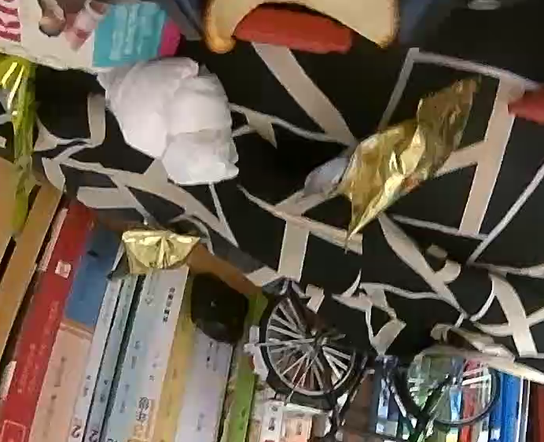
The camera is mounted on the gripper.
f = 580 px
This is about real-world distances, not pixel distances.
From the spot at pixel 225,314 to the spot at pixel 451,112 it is 22.1 centimeters.
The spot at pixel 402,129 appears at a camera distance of 17.3 centimeters.
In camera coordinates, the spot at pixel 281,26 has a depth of 16.8 centimeters.
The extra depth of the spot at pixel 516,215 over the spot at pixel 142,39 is 6.4 centimeters.
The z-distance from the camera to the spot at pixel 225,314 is 35.5 centimeters.
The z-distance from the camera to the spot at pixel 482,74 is 17.6 centimeters.
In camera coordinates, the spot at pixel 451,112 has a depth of 17.1 centimeters.
